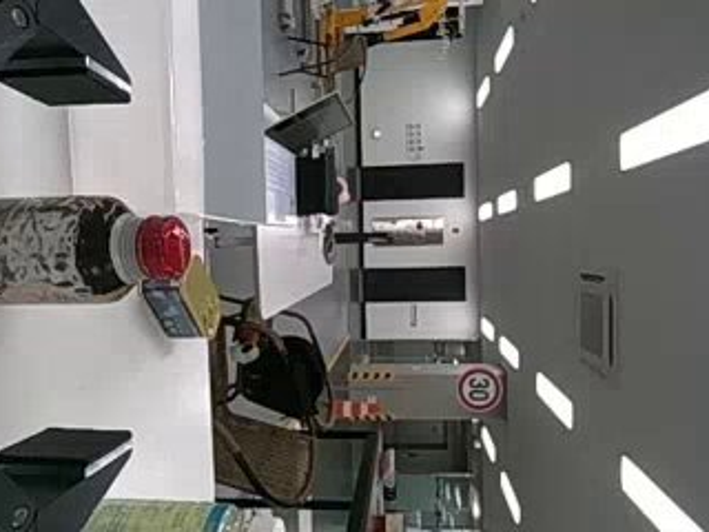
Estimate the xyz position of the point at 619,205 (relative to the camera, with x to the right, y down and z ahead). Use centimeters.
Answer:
(198.3, -45.7, 357.1)

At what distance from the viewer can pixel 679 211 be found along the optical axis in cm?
283.1

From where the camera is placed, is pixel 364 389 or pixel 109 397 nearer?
pixel 109 397

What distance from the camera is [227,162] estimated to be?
0.655 meters

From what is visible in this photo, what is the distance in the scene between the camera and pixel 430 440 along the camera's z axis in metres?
7.899

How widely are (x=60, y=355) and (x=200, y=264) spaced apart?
17.8 centimetres

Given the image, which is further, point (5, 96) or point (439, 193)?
point (439, 193)

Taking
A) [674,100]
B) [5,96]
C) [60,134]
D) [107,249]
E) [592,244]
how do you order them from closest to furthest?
1. [107,249]
2. [5,96]
3. [60,134]
4. [674,100]
5. [592,244]

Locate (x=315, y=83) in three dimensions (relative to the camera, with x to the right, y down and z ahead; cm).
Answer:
(-45.2, -214.1, 561.1)

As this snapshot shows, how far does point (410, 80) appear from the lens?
7616 millimetres

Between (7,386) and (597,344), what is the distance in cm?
431.6

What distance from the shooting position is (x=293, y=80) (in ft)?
15.653

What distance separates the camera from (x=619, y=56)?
3530mm

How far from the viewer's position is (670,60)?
9.528ft

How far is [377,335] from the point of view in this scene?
319.97 inches

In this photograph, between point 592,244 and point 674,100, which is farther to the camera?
point 592,244

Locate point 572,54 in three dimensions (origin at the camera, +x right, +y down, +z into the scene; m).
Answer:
(2.019, -1.959, 4.400)

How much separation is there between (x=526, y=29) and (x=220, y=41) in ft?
19.992

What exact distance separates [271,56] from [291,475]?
361.1cm

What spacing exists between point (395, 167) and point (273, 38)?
3.872 m

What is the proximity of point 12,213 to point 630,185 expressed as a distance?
383.3 centimetres

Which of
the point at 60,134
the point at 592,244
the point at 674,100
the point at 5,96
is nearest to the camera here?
the point at 5,96

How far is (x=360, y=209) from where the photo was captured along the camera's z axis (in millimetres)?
7896
